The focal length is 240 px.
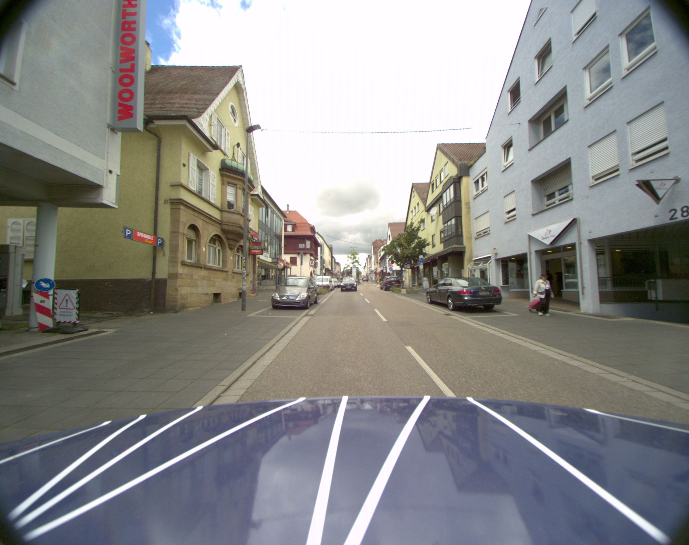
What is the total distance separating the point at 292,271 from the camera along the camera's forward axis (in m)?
38.3

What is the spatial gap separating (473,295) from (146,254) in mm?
13149

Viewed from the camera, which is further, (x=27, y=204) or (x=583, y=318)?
(x=583, y=318)

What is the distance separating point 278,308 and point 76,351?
6.41 meters

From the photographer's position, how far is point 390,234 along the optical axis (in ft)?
169

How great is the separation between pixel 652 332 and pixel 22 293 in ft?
55.2

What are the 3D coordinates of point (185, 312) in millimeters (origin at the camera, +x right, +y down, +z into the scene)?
(-6628, 1548, 10009)

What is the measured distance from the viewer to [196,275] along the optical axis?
1096 centimetres

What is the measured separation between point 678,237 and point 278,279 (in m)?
30.3

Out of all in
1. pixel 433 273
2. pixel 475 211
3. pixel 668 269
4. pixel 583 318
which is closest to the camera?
pixel 583 318

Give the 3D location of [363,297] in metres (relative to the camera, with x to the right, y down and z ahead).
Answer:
(1.36, 1.78, 18.95)

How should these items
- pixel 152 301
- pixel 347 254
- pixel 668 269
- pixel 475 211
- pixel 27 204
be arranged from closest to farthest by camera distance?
1. pixel 27 204
2. pixel 152 301
3. pixel 668 269
4. pixel 475 211
5. pixel 347 254

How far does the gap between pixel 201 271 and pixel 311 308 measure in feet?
18.0

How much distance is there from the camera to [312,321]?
924 cm

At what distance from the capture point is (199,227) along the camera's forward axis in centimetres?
1120

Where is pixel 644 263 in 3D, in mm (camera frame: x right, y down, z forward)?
(16442, -655, 13325)

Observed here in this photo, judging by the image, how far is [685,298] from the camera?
8699 mm

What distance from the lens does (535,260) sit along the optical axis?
1147cm

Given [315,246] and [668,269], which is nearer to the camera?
[668,269]

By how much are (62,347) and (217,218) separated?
336 inches

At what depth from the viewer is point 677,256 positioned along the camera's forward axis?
37.1ft

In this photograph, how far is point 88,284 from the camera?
9519mm

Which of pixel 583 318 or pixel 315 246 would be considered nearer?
pixel 583 318
